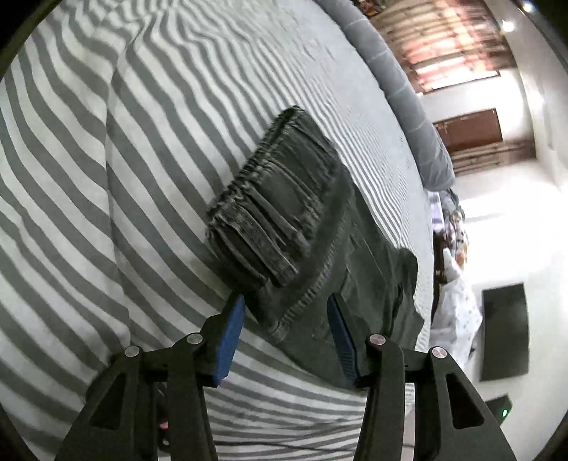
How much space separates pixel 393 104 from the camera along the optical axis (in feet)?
2.464

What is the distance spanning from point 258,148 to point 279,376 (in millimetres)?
166

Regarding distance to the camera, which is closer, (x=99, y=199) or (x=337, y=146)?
(x=99, y=199)

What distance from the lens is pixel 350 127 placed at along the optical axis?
0.272 m

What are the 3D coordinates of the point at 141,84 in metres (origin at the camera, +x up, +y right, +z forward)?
(0.085, -0.078, 0.076)

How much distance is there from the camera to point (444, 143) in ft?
8.537

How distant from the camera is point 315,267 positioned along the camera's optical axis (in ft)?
0.458

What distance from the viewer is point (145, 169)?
0.085 m

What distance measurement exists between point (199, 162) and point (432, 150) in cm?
114.7

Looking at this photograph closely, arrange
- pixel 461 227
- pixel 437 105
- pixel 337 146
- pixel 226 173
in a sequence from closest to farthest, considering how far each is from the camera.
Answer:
pixel 226 173, pixel 337 146, pixel 461 227, pixel 437 105

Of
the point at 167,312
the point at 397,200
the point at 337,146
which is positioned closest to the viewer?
the point at 167,312

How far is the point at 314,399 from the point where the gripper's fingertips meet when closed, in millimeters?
131

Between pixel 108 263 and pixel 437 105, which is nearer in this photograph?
pixel 108 263

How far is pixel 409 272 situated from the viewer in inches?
13.71

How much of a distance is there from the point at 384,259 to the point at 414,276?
159 millimetres

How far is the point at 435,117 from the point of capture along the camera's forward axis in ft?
7.858

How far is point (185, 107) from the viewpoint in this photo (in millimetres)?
99

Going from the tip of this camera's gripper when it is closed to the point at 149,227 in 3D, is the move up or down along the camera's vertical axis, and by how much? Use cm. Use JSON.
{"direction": "up", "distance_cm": 4.1}

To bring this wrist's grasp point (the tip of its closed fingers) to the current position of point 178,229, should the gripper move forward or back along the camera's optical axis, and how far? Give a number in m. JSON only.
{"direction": "back", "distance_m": 0.032}

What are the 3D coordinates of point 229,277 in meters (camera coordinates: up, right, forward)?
(-0.020, -0.031, 0.119)

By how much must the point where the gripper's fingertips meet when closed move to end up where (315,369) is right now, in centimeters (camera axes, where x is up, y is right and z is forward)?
(-7.5, 2.6, 3.2)

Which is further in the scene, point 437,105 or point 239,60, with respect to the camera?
point 437,105

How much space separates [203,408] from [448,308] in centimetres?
194.3

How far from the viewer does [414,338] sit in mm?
407

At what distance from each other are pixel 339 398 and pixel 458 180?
3842mm

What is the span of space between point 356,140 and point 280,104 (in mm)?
165

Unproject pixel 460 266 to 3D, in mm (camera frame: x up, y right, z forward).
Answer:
(-253, 1731, 1653)
